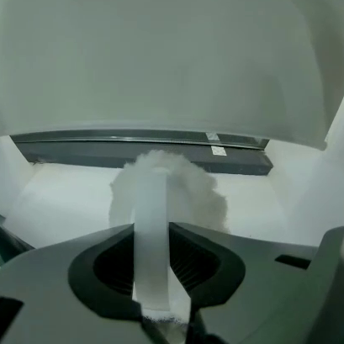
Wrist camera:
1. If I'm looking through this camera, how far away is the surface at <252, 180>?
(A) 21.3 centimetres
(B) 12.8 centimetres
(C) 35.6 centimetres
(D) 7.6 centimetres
(C)
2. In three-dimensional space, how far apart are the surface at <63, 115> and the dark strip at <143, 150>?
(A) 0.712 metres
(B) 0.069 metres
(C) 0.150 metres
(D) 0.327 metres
(D)
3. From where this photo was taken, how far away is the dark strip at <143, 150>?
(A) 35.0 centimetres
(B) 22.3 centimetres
(A)
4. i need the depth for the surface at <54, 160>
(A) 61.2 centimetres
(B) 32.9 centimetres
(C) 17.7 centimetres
(B)
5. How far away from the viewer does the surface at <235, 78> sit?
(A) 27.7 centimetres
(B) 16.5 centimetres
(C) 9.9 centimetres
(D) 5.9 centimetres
(A)
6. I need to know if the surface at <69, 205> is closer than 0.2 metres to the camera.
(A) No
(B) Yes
(A)
